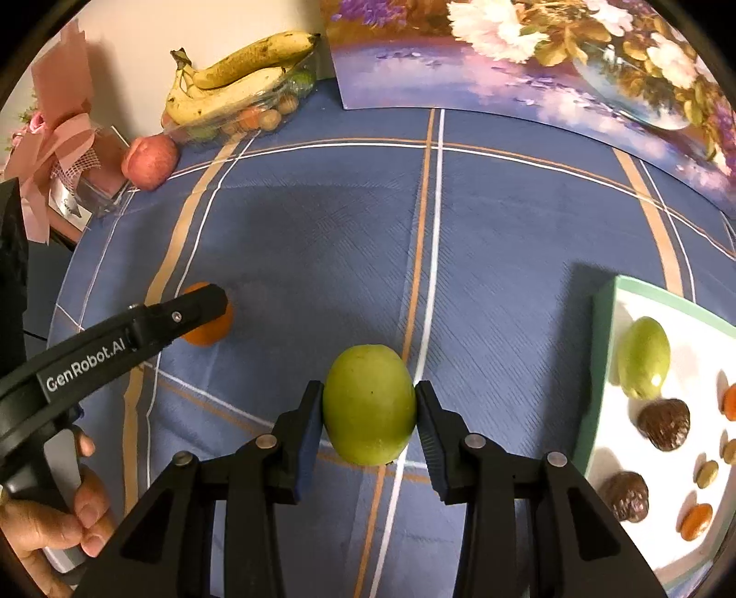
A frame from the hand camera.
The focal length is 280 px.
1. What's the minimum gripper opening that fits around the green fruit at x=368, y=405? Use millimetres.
about 36 millimetres
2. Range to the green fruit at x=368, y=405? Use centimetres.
about 9.7 centimetres
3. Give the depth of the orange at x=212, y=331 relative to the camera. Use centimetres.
about 14.6 centimetres
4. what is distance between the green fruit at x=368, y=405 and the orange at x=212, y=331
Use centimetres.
about 10.5 centimetres
